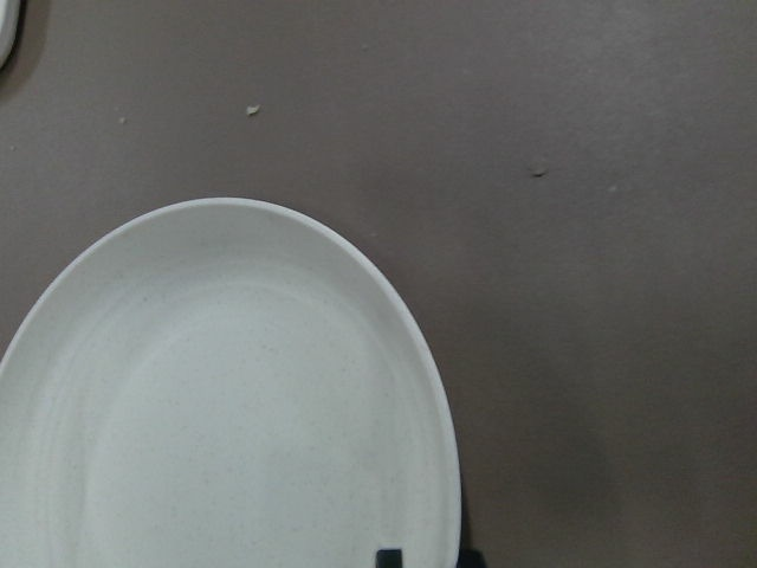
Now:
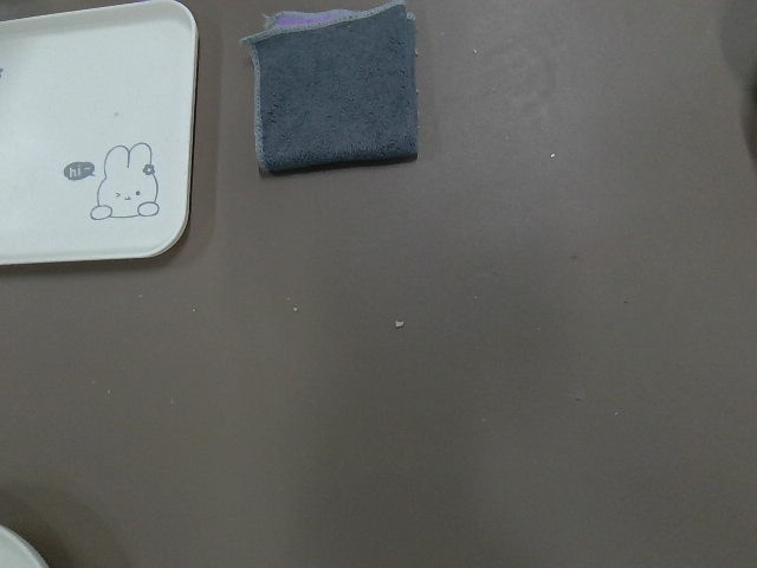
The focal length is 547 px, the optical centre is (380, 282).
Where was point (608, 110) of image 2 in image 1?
out of view
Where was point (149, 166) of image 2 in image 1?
out of view
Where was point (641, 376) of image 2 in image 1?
[681, 111]
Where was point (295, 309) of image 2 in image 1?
[129, 119]
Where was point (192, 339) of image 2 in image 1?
[10, 184]
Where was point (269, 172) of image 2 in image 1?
out of view
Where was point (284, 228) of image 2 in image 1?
[125, 17]
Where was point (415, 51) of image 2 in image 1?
out of view
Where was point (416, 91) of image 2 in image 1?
out of view
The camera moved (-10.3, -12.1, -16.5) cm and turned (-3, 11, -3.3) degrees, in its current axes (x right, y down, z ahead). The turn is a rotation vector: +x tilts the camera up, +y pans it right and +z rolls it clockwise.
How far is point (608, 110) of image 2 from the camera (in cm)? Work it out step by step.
In image 1: out of view, so can't triangulate
Depth ≈ 38.8 cm
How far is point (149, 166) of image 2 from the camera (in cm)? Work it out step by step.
In image 1: out of view, so can't triangulate
Depth ≈ 43.9 cm
